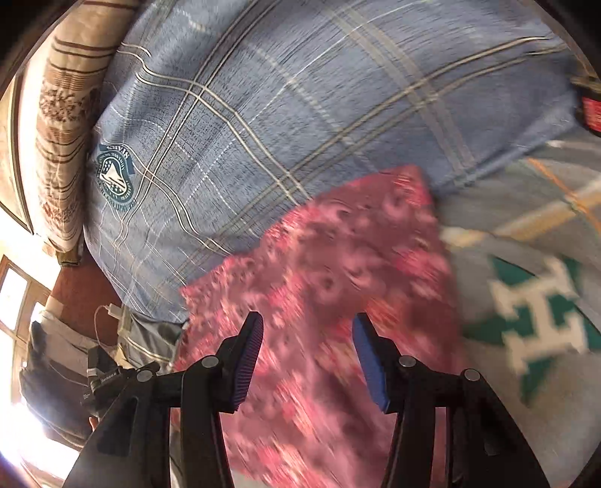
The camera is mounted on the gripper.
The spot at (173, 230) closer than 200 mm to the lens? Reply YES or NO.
NO.
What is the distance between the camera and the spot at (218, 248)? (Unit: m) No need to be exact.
0.29
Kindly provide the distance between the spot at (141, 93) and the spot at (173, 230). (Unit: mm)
197
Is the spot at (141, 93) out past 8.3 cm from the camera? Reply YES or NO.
YES.
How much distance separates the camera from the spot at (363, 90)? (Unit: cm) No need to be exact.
13
